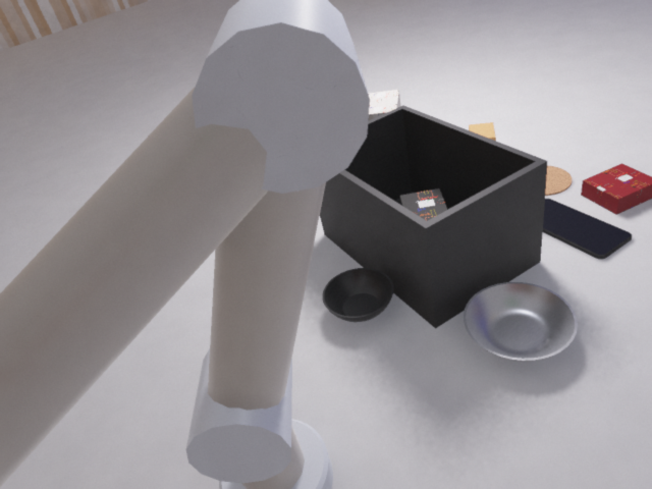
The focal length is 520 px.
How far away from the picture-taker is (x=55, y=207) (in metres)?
1.222

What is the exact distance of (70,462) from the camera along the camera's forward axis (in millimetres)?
644

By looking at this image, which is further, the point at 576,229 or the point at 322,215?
the point at 322,215

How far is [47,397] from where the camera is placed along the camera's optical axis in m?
0.265

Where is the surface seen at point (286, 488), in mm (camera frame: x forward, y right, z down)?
(520, -40, 246)

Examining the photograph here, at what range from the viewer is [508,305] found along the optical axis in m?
0.696

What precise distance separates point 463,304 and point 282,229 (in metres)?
0.446

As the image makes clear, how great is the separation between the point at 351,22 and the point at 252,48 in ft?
6.295

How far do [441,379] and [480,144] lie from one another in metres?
0.339

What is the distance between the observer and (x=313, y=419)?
24.60 inches

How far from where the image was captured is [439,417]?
59.4 cm

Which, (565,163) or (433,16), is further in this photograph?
(433,16)

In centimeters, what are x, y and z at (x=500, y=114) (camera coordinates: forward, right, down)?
(115.6, 39.1, -29.1)

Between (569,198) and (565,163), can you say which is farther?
(565,163)

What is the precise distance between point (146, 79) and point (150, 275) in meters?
1.866

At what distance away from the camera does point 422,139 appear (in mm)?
864

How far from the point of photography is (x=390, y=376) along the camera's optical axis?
652mm
